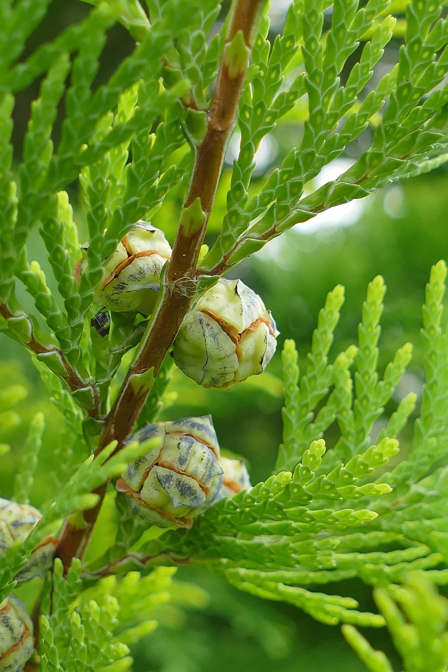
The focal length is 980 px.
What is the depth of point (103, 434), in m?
0.09
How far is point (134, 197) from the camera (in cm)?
8.1
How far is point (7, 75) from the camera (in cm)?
6.9
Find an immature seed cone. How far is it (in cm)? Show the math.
Location: (175, 472)
Endpoints: (150, 523), (205, 415)
Size in the image = √((205 - 150)² + (523 - 415)²) = 121 px
True size ≈ 1.1 cm
Distance = focal length × true size / size in the image = 980 × 1.1 / 121 = 8.9 cm
